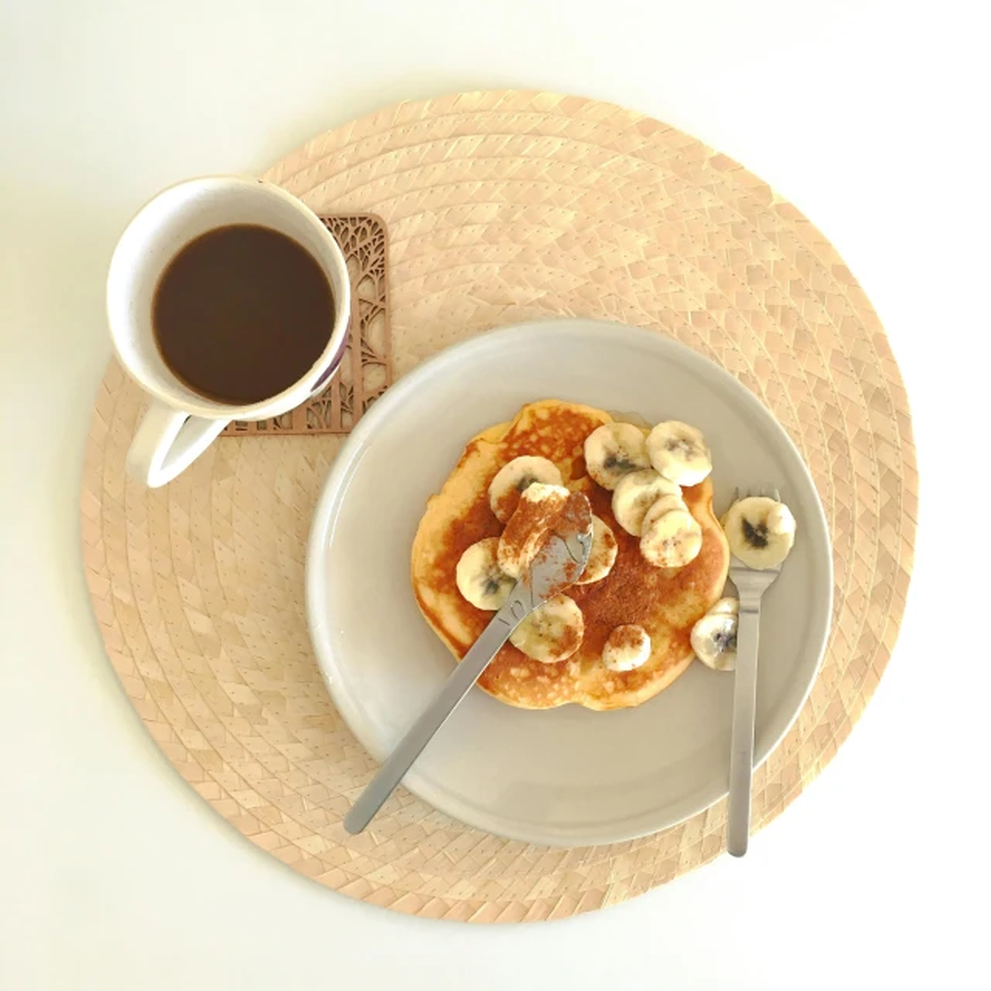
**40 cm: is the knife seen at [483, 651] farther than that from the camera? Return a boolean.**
true

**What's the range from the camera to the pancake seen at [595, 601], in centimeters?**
around 59.5 cm

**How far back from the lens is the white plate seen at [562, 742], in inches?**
around 23.6 in

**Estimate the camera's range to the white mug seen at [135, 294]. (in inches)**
around 22.2 in

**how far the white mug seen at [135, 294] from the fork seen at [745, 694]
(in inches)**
around 12.1 in

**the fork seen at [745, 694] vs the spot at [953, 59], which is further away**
the spot at [953, 59]

